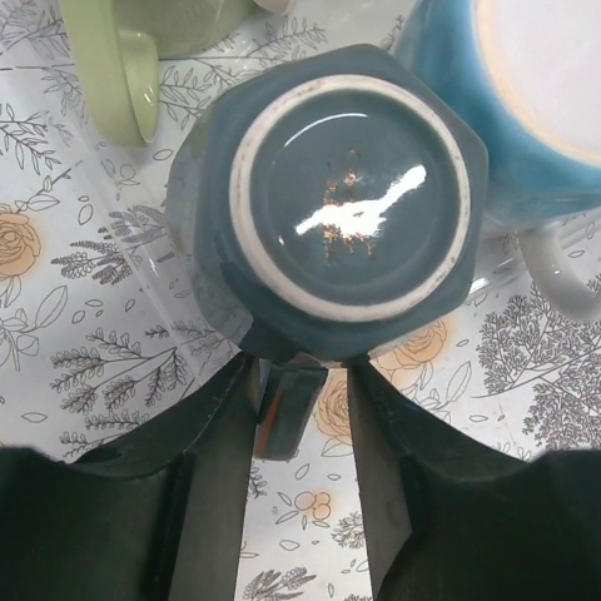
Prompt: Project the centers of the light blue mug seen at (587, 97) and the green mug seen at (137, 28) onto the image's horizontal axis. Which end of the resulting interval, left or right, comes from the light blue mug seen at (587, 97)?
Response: right

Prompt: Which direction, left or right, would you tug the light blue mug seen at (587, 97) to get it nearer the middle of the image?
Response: left

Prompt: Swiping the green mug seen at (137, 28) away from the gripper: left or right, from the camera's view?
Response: left

